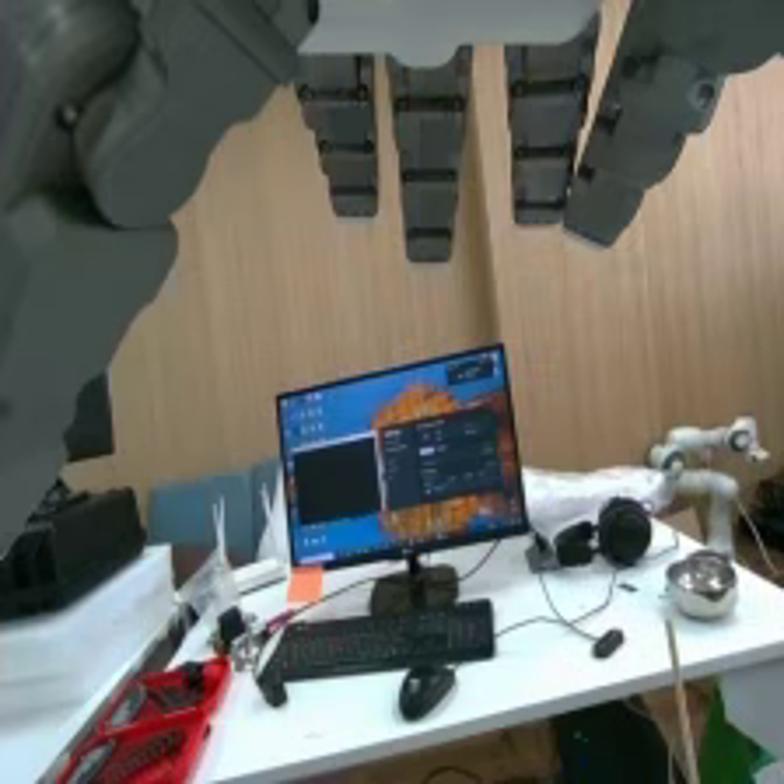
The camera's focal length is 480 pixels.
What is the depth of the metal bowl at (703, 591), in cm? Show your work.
True size ≈ 11.2 cm
Edges: (703, 551), (703, 617)
Size in pixels = 617 - 551 = 66 px
Distance from the camera = focal length × true size / size in pixels = 480 × 11.2 / 66 = 81.5 cm
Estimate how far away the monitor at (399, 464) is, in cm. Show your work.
True size ≈ 54.1 cm
Edges: (285, 479), (517, 449)
Size in pixels = √((517 - 285)² + (479 - 449)²) = 234 px
Distance from the camera = focal length × true size / size in pixels = 480 × 54.1 / 234 = 111.0 cm
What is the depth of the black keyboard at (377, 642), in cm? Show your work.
True size ≈ 43.0 cm
Edges: (276, 654), (491, 629)
Size in pixels = √((491 - 276)² + (654 - 629)²) = 216 px
Distance from the camera = focal length × true size / size in pixels = 480 × 43.0 / 216 = 95.6 cm
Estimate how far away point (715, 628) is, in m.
0.785
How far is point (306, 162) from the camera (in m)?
2.863
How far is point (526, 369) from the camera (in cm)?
264.6
